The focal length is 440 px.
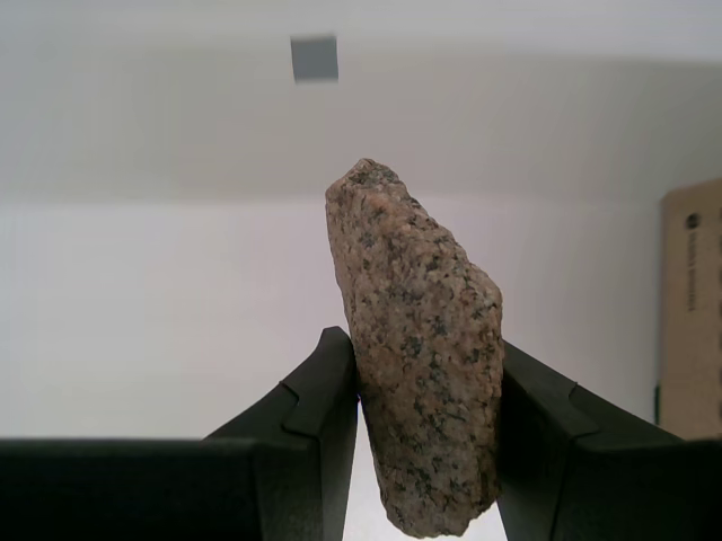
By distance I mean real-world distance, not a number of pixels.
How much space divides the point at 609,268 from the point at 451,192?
0.10 meters

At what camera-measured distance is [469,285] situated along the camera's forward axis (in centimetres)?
7.4

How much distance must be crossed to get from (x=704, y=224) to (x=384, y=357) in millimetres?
207

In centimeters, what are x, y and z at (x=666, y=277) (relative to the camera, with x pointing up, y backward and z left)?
(-0.1, -23.5, -15.8)

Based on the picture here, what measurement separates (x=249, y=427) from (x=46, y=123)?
243 millimetres

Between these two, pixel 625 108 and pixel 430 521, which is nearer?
pixel 430 521

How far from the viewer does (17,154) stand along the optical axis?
0.727 ft

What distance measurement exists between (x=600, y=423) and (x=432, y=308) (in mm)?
30

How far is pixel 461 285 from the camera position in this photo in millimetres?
74

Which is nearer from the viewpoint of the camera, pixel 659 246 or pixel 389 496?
pixel 389 496

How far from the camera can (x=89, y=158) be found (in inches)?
8.82

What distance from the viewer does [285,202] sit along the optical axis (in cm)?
22.9

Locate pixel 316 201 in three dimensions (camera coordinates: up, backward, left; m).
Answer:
(0.039, -0.230, 0.028)

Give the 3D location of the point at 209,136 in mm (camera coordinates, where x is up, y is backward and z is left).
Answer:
(72, -228, 84)

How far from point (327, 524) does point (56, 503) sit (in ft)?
0.14

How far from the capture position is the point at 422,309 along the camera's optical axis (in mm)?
77

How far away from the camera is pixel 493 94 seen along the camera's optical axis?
23.8 cm

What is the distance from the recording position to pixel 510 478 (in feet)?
0.25

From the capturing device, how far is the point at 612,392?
0.776ft

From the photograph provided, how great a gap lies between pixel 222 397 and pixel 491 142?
0.636ft

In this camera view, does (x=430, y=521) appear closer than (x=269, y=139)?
Yes
